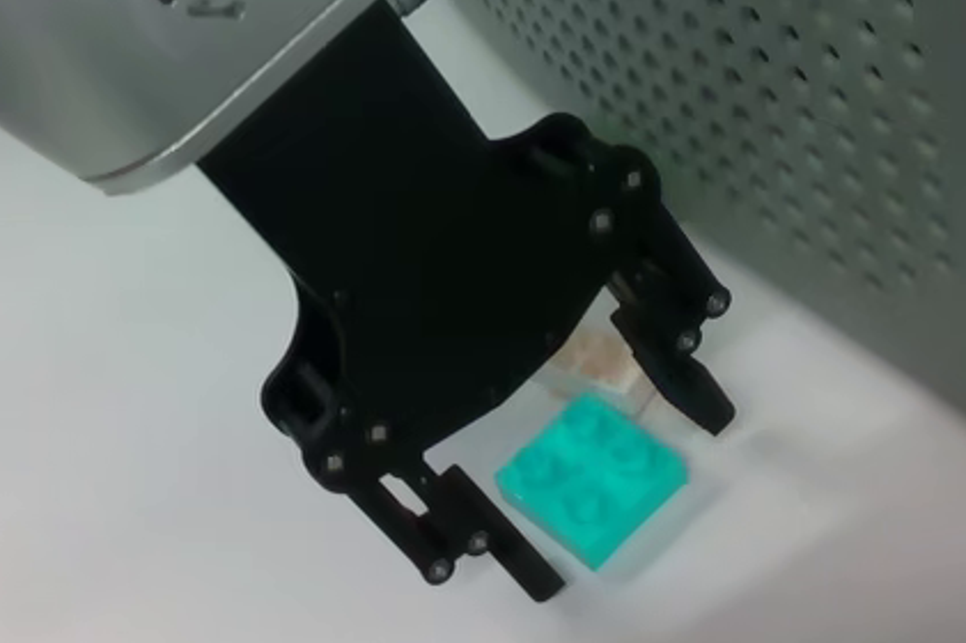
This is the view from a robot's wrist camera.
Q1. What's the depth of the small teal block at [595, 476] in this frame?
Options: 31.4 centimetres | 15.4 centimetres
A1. 31.4 centimetres

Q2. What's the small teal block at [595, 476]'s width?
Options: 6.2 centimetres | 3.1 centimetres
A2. 3.1 centimetres

